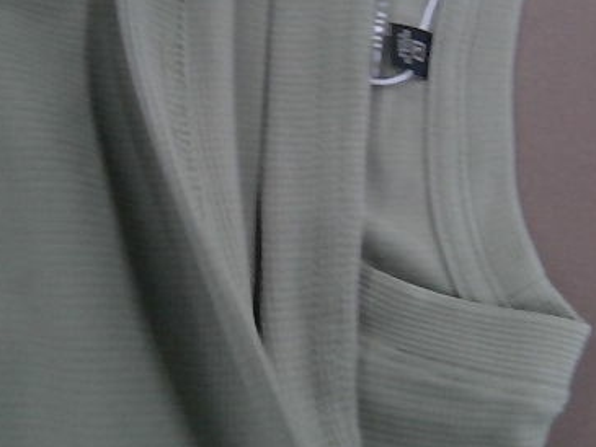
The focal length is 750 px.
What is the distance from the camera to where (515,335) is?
8.14 inches

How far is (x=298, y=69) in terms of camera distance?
213 millimetres

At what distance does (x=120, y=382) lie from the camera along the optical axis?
18.9 centimetres

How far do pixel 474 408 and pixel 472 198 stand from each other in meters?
0.06

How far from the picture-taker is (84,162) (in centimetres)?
19.9

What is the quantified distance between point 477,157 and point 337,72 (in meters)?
0.05

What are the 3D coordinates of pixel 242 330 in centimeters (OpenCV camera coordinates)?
(-1.4, 2.7, 18.9)

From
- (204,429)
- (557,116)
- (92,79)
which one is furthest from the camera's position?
(557,116)

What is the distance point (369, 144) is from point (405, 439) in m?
0.08

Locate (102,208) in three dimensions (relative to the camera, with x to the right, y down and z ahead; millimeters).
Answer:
(-51, -4, 198)

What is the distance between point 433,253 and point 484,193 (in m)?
0.03

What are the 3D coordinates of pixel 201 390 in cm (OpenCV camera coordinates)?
(-2.4, 4.1, 18.9)

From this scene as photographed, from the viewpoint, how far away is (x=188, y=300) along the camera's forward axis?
19.3cm

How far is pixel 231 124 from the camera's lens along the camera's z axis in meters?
0.21

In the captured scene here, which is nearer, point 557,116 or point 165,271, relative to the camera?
point 165,271

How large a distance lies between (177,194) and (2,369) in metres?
0.06

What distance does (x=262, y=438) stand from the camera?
0.594 ft

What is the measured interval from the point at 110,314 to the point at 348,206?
0.226 feet

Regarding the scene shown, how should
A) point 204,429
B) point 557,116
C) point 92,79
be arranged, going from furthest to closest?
point 557,116
point 92,79
point 204,429

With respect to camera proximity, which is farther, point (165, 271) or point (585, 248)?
point (585, 248)

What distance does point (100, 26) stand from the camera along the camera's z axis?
0.683 feet

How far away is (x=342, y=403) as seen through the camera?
0.19 m
